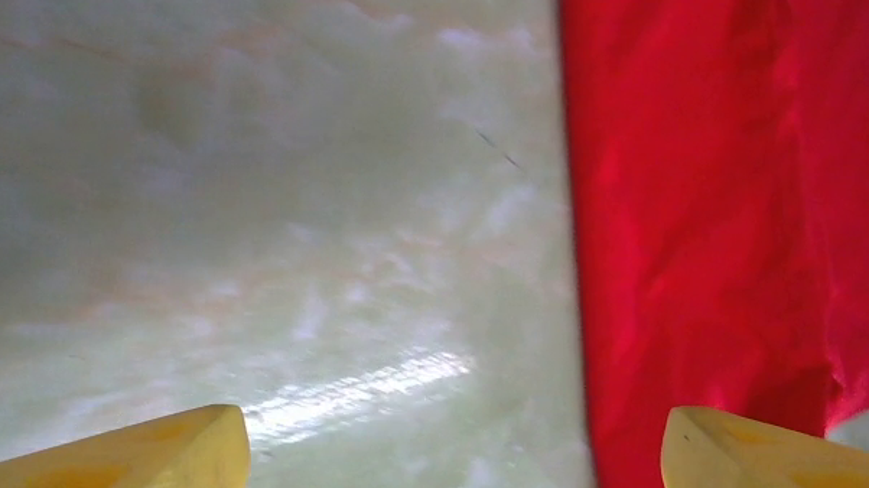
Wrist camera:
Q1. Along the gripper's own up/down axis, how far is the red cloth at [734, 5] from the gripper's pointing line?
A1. up by 3.9 cm

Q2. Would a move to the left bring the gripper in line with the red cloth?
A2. no

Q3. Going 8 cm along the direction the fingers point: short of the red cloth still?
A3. yes

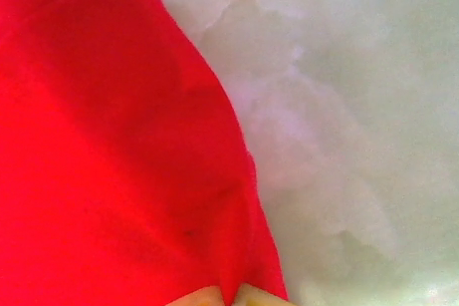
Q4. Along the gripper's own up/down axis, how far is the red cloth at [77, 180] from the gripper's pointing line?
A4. up by 1.9 cm

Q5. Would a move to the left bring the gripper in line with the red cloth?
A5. yes

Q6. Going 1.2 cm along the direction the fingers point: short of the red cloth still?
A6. yes

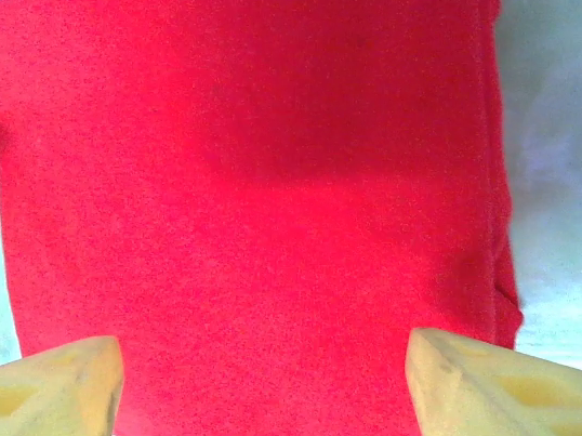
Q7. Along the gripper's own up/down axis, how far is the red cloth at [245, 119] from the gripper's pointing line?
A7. up by 3.4 cm

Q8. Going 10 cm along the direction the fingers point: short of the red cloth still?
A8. no

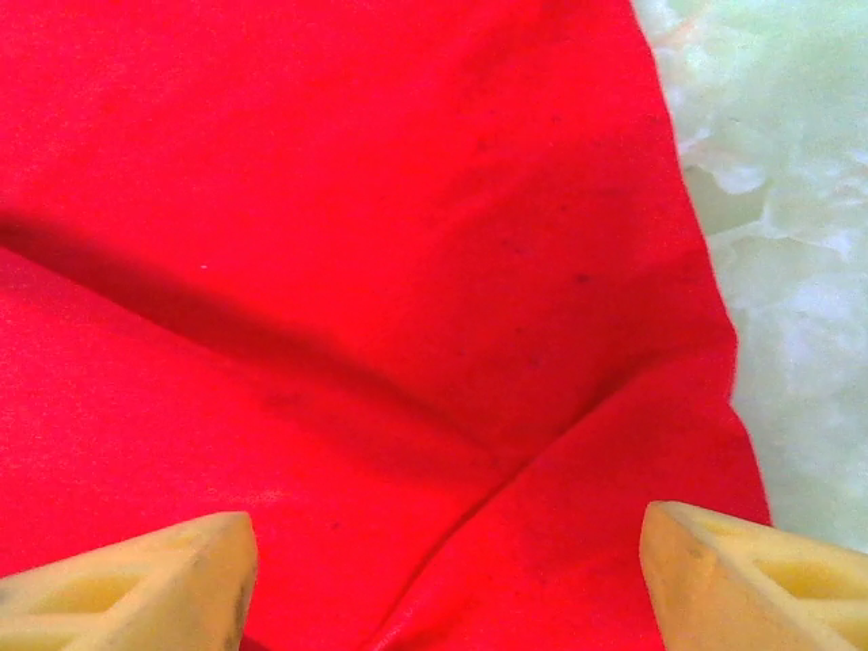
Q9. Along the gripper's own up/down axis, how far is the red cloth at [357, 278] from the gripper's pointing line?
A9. up by 1.1 cm

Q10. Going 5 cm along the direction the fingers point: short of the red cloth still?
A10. yes

